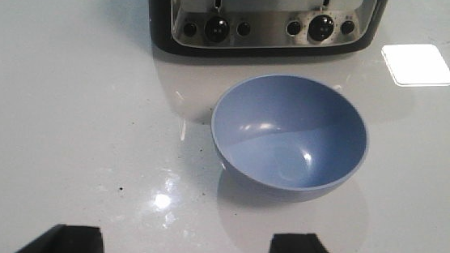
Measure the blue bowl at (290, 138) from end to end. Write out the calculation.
True size ~ 13.1 cm
Edges: (213, 112), (361, 161)
Size in pixels = sqrt((361 - 213)**2 + (161 - 112)**2) = 156 px
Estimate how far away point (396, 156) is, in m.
0.397
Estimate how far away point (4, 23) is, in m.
0.532
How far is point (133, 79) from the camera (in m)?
0.466
